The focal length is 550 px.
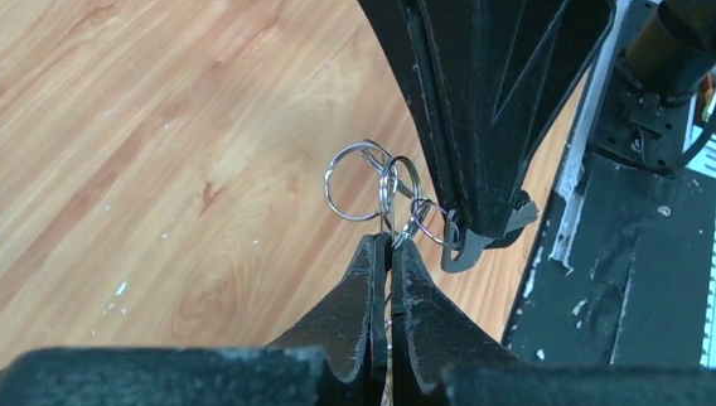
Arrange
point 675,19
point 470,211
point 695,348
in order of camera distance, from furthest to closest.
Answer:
point 675,19 > point 695,348 > point 470,211

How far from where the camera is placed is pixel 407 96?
0.156 m

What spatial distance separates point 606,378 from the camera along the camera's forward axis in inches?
1.33

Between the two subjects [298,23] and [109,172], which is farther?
[298,23]

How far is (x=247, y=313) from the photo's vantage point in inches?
12.58

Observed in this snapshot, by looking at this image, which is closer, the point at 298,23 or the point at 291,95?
the point at 291,95

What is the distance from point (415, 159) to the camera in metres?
0.384

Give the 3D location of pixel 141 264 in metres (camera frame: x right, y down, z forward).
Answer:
(-0.126, 0.035, 0.327)

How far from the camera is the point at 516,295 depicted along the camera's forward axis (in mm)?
342

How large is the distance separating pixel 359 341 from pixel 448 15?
8.5 centimetres

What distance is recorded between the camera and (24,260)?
1.056 ft

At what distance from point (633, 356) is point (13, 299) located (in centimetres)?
36.0

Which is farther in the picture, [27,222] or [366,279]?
[27,222]

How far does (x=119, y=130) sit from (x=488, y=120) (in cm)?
29.6

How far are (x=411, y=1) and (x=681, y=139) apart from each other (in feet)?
1.182

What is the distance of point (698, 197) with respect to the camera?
1.273 ft

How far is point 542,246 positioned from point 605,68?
19.0 cm

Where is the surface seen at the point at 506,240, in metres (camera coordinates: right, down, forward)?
(0.051, 0.013, 0.186)

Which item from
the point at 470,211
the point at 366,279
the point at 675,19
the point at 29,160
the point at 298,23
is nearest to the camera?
the point at 366,279

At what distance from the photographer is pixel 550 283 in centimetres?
34.7

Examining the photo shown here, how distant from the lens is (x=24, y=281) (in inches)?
12.44

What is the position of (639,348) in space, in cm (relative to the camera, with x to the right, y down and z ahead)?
(17.4, 9.0, 32.7)

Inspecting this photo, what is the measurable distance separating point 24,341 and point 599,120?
0.404 metres
